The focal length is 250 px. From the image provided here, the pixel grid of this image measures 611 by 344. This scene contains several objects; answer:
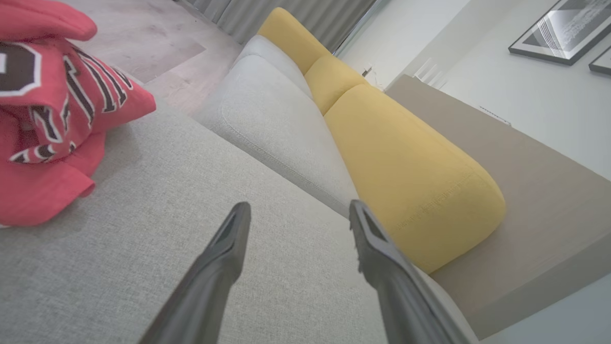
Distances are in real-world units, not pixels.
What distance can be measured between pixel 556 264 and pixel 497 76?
4.240 ft

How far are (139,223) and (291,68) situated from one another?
82.43 inches

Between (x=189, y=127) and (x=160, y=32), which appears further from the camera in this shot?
(x=160, y=32)

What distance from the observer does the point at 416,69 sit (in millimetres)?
1864

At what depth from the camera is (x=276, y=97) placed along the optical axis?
0.97 meters

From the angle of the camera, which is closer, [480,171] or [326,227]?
[326,227]

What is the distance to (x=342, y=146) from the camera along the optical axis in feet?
4.12

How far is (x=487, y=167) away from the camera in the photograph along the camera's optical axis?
97.6 centimetres

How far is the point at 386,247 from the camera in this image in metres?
0.08

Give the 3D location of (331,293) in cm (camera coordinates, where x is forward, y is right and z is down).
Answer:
(31.1, 3.3, 15.5)

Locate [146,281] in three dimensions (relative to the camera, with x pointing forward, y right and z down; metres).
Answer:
(0.180, -0.121, 0.083)

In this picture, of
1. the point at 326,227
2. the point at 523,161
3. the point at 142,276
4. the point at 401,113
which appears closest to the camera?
the point at 142,276

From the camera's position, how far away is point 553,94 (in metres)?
1.20

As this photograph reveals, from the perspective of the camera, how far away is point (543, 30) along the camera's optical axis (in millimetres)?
1416

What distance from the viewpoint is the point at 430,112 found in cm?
139.9

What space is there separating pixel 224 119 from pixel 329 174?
333mm

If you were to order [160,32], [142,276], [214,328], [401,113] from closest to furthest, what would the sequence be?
[214,328] < [142,276] < [401,113] < [160,32]

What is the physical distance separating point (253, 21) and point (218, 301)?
3853 mm

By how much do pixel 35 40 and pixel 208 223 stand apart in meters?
0.19

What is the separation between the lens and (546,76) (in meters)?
1.28

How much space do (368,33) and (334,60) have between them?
941mm

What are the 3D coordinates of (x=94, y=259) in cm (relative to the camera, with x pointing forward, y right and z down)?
(16.7, -15.1, 6.2)

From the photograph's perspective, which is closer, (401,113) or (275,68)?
(401,113)
